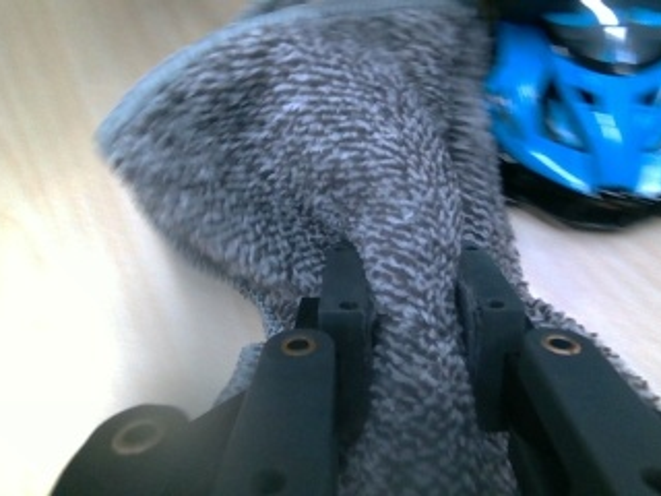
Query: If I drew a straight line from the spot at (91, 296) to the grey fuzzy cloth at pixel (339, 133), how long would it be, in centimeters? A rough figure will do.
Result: 10 cm.
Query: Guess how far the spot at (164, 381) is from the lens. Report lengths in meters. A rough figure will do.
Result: 0.13 m.
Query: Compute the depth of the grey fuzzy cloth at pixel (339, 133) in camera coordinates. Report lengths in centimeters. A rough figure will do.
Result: 9 cm.
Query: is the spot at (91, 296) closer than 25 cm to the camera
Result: Yes.
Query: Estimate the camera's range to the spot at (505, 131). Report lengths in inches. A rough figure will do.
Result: 4 in.
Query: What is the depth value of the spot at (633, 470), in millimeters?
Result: 44 mm.
